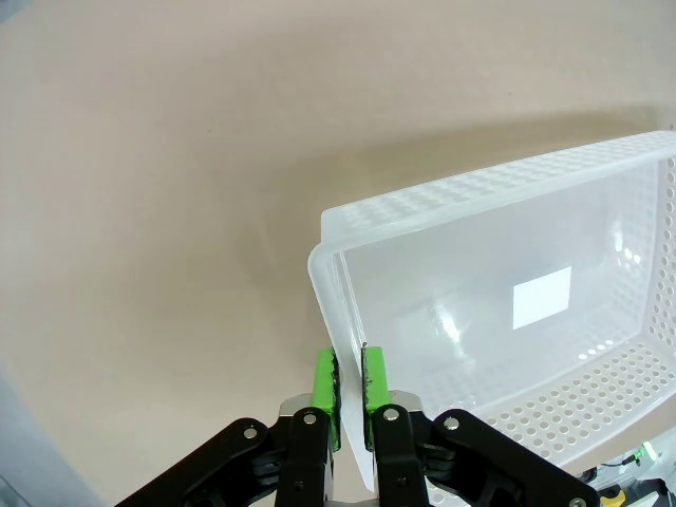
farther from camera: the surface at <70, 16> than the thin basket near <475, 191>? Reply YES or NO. YES.
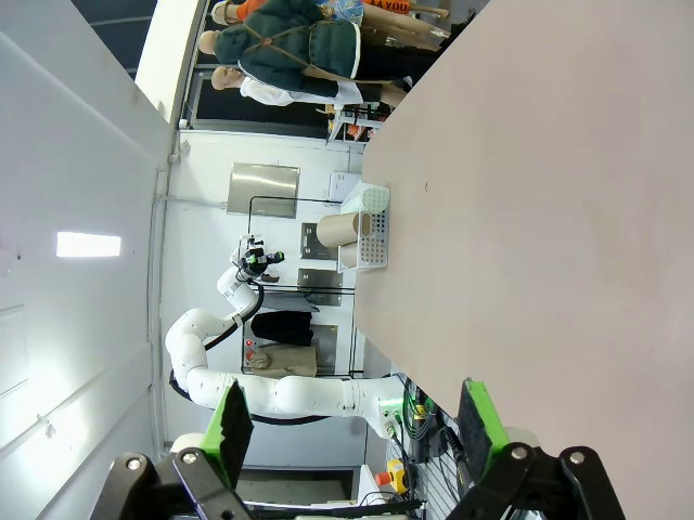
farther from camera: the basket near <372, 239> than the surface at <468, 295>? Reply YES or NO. YES.
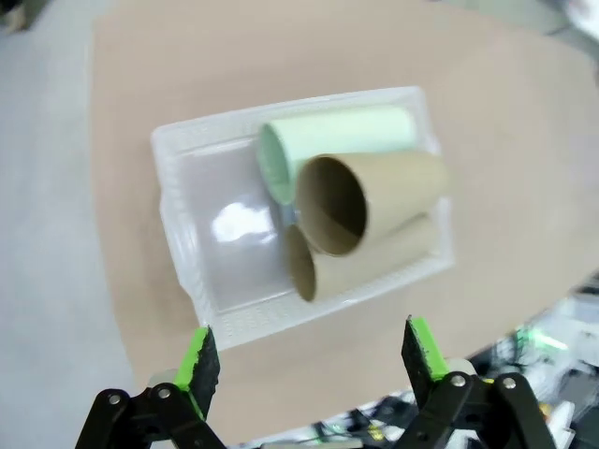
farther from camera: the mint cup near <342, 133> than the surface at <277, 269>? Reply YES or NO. NO.
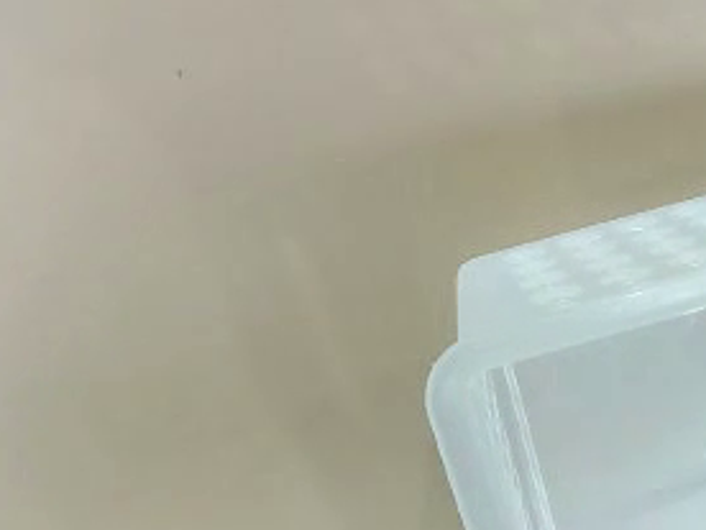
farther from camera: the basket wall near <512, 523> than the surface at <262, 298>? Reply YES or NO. NO.
